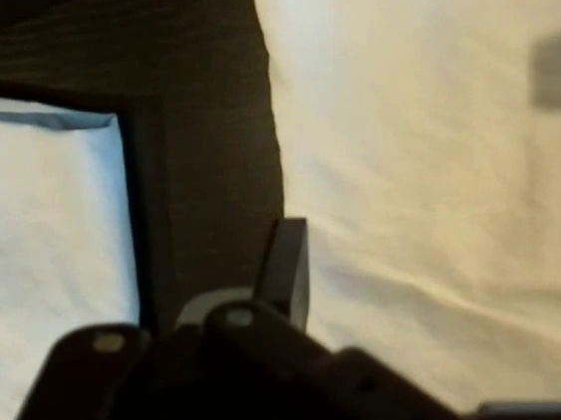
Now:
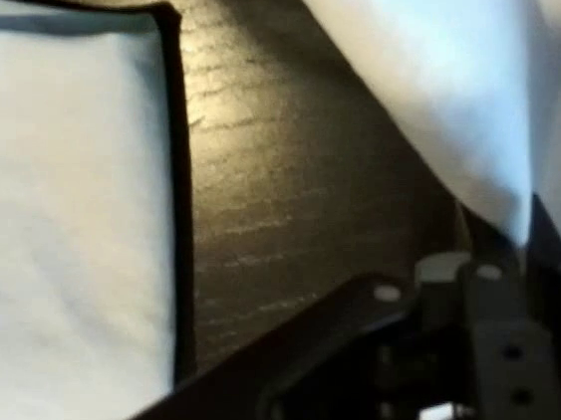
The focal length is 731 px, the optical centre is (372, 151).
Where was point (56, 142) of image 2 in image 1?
[60, 191]
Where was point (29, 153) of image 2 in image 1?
[47, 196]
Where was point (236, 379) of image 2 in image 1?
on the gripper
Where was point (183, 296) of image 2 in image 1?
[144, 294]
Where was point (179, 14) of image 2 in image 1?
[131, 115]
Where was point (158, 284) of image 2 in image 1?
[119, 285]
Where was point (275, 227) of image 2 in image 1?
[193, 256]
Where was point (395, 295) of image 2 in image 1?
on the gripper
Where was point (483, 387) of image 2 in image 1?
on the gripper
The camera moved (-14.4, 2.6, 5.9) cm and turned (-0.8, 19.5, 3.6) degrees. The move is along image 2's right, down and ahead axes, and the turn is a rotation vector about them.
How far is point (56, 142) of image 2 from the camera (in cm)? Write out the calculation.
In image 1: (60, 191)
Lens distortion: small
Without the rotation = (60, 191) rotated by (0.8, -19.5, -3.6) degrees = (-296, 223)
Parallax in x = -296 − 56 = -352 px
Pixels from centre = -296 − 372 = -668 px
Depth = (focal length × move right − pixels from centre × move ahead) ÷ parallax = (731 × (-14.4) − (-668) × 5.9) ÷ (-352) = (-10526.4 − (-3941.2)) ÷ (-352) = -6585.2 ÷ (-352) = 18.7 cm
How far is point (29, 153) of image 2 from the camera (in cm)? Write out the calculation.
In image 1: (47, 196)
Lens distortion: small
Without the rotation = (47, 196) rotated by (0.8, -19.5, -3.6) degrees = (-316, 231)
Parallax in x = -316 − 29 = -345 px
Pixels from centre = -316 − 372 = -688 px
Depth = (focal length × move right − pixels from centre × move ahead) ÷ parallax = (731 × (-14.4) − (-688) × 5.9) ÷ (-345) = (-10526.4 − (-4059.2)) ÷ (-345) = -6467.2 ÷ (-345) = 18.7 cm
